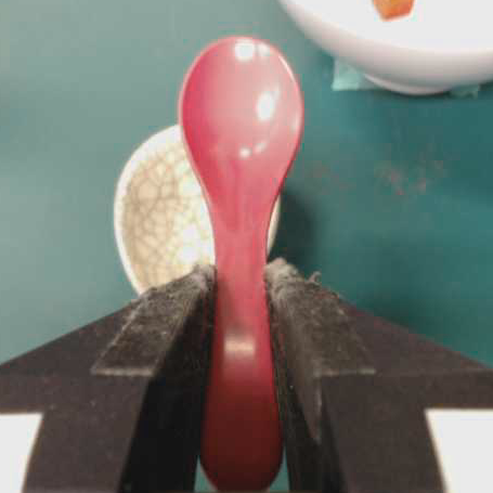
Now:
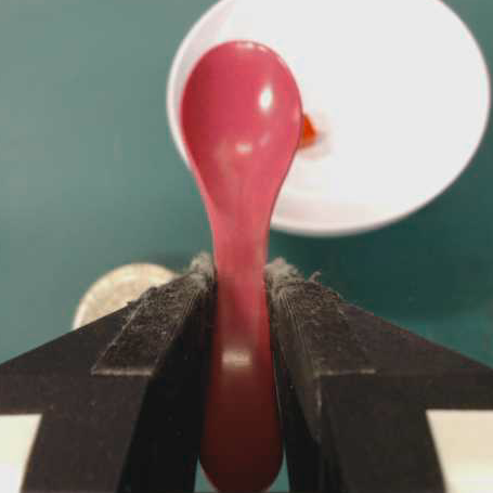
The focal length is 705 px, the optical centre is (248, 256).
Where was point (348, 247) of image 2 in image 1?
[448, 131]
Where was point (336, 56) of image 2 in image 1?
out of view
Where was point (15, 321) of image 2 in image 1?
[45, 197]
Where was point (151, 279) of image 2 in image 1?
hidden
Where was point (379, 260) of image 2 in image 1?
[487, 145]
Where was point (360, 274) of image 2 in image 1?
[464, 159]
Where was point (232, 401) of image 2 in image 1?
moved
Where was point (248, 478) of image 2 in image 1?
moved
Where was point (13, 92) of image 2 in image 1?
out of view
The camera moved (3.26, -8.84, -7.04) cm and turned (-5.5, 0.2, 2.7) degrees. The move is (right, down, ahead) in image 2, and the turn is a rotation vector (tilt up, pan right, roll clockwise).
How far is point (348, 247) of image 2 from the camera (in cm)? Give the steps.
Same point in image 1: (448, 131)
Lens distortion: small
Corrected for the turn = (448, 131) rotated by (5.5, -0.2, -2.7) degrees = (442, 50)
Parallax in y = 50 − 247 = -197 px
Pixels from centre = 50 − 256 = -206 px
Depth = (focal length × move down − pixels from centre × move ahead) ÷ parallax = (705 × (-8.84) − (-206) × (-7.04)) ÷ (-197) = (-6232.2 − 1450.24) ÷ (-197) = -7682.44 ÷ (-197) = 39.0 cm
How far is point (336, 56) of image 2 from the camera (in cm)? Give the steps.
Same point in image 1: out of view, so can't triangulate
Estimated depth ≈ 41.0 cm
